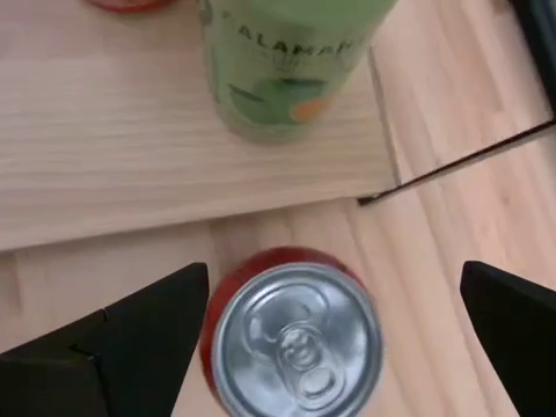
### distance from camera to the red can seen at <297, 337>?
That's 114mm.

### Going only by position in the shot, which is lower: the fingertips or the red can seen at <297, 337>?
In the shot, the red can seen at <297, 337> appears lower than the fingertips.

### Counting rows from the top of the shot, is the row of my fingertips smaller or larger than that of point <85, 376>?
The row number is smaller for the fingertips.

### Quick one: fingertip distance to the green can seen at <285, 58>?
Roughly 70mm.

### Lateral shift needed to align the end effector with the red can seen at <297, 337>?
My estimate is 13mm to the left.

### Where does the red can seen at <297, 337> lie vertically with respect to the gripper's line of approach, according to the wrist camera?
About 21mm down.

